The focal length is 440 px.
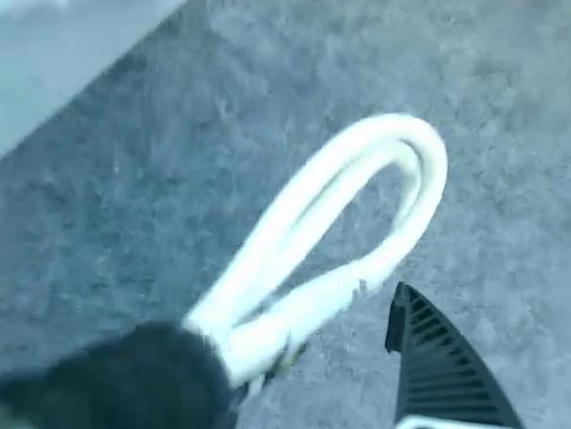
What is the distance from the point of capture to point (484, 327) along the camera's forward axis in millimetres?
168

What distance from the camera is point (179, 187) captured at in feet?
0.57

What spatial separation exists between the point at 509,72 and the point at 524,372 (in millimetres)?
127

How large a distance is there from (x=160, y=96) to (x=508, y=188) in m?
0.15

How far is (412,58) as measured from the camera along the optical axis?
0.19 m

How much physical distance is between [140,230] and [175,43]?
0.08m

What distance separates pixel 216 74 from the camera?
0.593ft

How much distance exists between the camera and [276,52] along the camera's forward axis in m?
0.18

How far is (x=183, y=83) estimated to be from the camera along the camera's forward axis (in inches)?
7.05

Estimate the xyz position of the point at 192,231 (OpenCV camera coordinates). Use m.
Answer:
(-0.036, 0.007, 0.170)

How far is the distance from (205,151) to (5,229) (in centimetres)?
7.8

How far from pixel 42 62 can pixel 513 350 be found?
218 millimetres

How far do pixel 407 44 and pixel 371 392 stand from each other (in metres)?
0.15

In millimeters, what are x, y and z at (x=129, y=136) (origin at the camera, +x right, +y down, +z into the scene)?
(-61, -31, 174)

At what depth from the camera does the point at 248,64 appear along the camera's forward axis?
182 mm

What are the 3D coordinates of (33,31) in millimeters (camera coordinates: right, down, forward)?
(-102, -74, 180)

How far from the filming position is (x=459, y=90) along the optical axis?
186 mm

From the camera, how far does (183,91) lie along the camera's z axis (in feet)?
0.59
